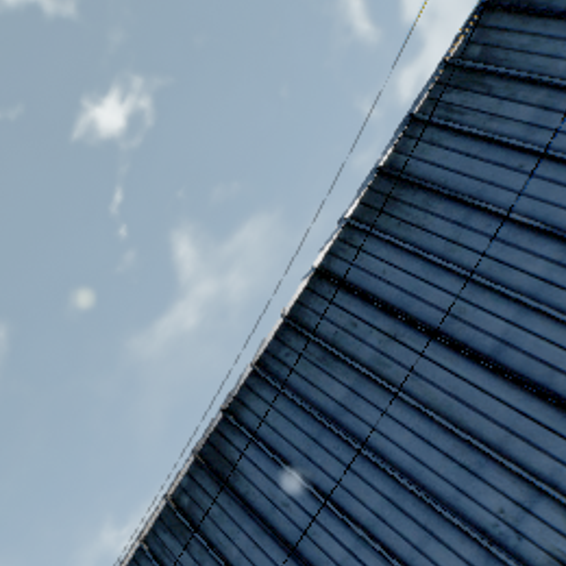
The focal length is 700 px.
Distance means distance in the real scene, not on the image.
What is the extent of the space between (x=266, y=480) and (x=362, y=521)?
2.72 metres

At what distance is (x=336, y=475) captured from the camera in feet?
51.4

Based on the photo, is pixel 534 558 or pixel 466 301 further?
pixel 466 301

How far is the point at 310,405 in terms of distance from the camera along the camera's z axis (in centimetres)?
1677

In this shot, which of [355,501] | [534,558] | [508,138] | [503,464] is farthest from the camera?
[508,138]

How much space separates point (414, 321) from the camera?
52.5 feet

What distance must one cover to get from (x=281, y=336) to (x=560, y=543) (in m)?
7.90

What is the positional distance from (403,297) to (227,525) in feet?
22.8

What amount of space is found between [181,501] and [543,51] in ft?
44.2

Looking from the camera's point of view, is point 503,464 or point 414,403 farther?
point 414,403

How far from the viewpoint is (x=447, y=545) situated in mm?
13813

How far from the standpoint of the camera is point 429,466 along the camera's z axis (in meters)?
14.6

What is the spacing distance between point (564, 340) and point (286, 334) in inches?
253

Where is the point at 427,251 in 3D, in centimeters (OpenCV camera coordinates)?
(315, -58, 1665)

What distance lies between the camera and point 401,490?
48.4 ft

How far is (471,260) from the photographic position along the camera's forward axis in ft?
52.4

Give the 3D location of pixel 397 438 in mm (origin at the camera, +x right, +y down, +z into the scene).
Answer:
(2407, 3440, 15257)

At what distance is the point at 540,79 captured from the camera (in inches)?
655

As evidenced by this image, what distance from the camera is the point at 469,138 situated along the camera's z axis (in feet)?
56.5

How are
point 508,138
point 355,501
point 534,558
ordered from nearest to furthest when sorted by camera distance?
point 534,558, point 355,501, point 508,138

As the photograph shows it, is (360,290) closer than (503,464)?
No

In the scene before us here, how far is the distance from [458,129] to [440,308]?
4319 millimetres

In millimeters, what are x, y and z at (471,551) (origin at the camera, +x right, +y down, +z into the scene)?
(3577, 5241, 13538)
